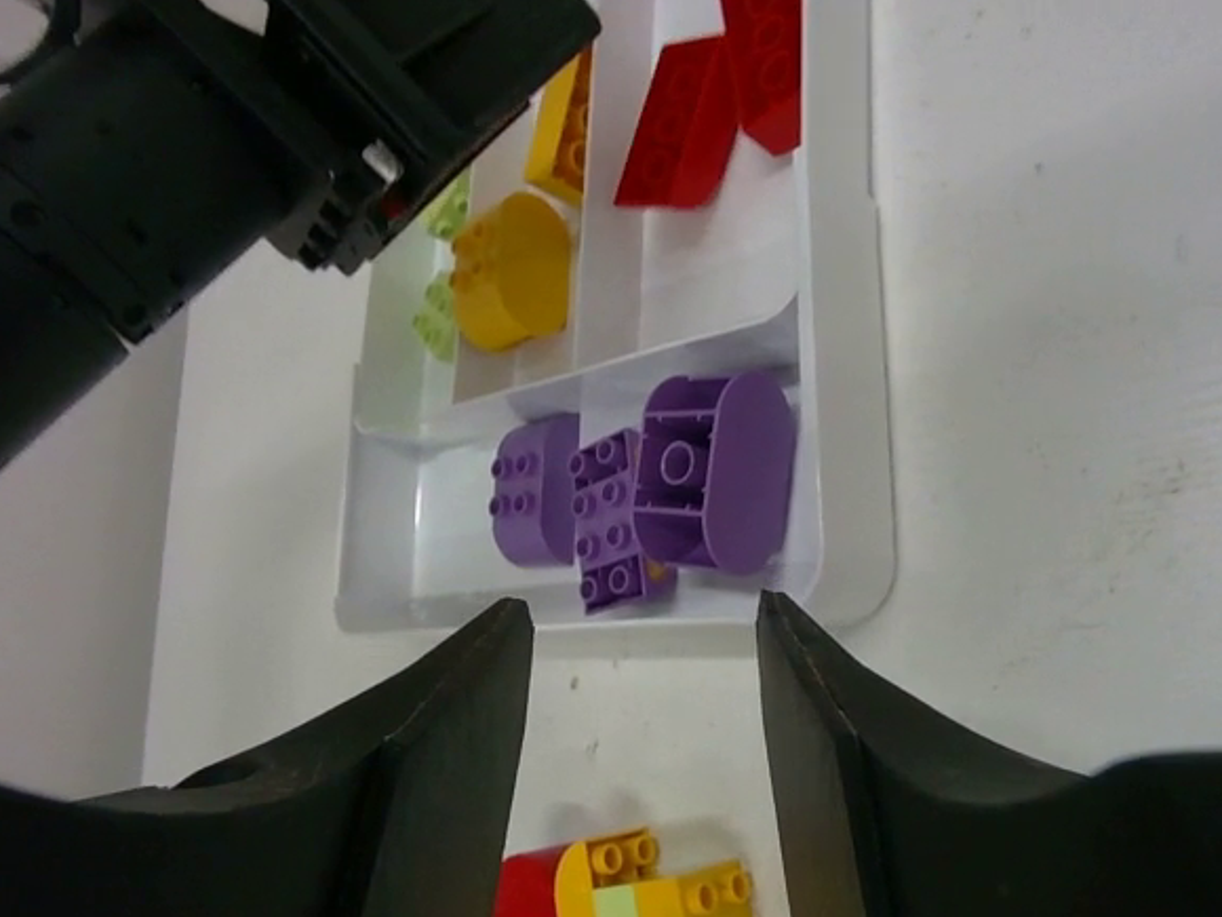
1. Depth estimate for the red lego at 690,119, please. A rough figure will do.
30 cm.
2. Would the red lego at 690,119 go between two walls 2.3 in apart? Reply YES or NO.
YES.
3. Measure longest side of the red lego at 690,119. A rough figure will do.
6 cm.
